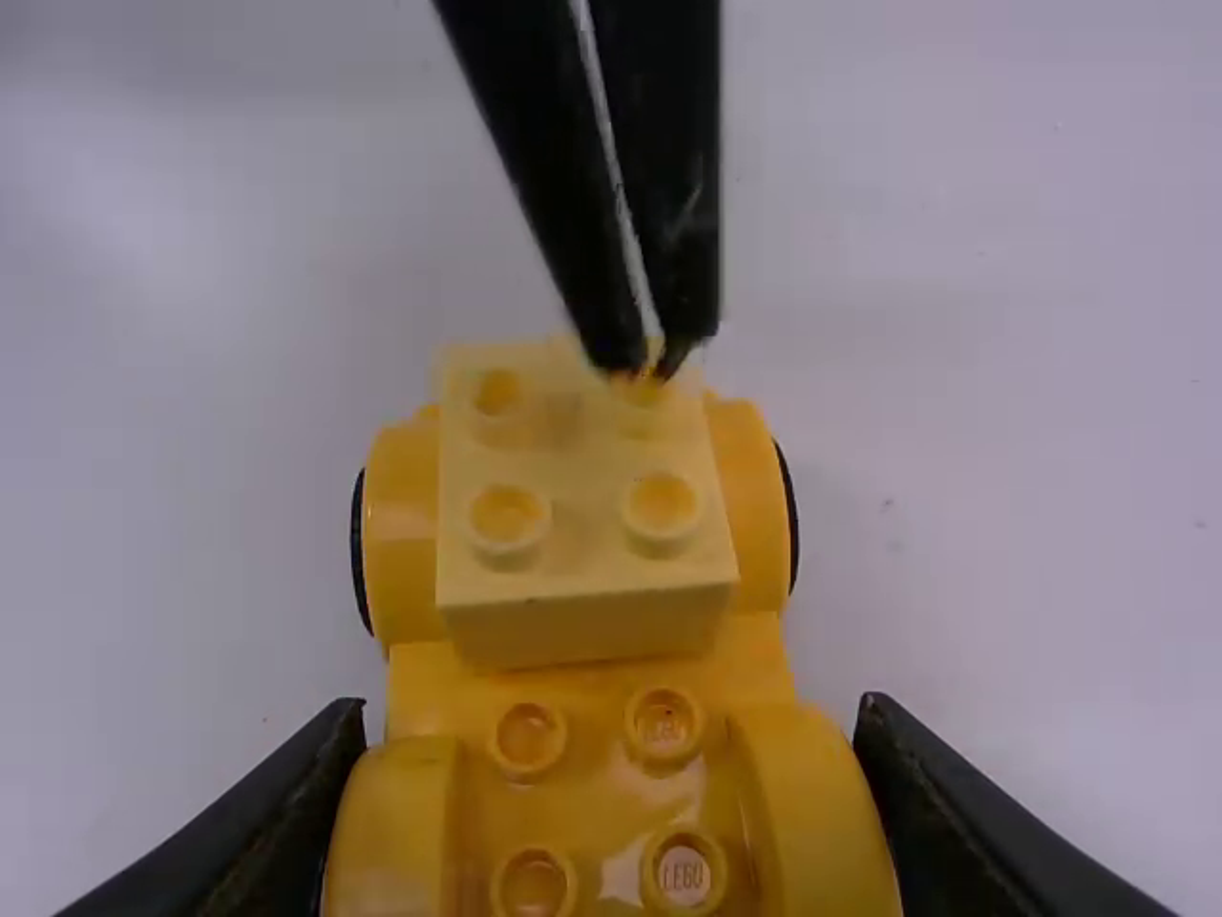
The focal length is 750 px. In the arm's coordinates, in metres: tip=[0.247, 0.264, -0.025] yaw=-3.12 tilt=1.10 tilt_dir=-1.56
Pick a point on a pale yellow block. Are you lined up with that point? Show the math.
Pale yellow block: pixel (583, 560)
Going straight down, the gripper lands at: (618, 742)
Error right in the image ~ -0.004 m
Error up in the image ~ 0.012 m
Image right, in the arm's axes = (cos(yaw), sin(yaw)) = (cos(-3.12), sin(-3.12)) = (-1.000, -0.022)
Image up, in the arm's axes = (-sin(yaw), cos(yaw)) = (0.022, -1.000)
Move = error right * image right + error up * image up = -0.004 * (-1.000, -0.022) + 0.012 * (0.022, -1.000) = (0.004, -0.012) m
New position = tip + move = (0.247, 0.264) + (0.004, -0.012) = (0.251, 0.252) m
Distance to move = sqrt(0.004**2 + (-0.012)**2) = 0.013 m
Lined up (within 0.02 m)? 0.013 < 0.02, so yes
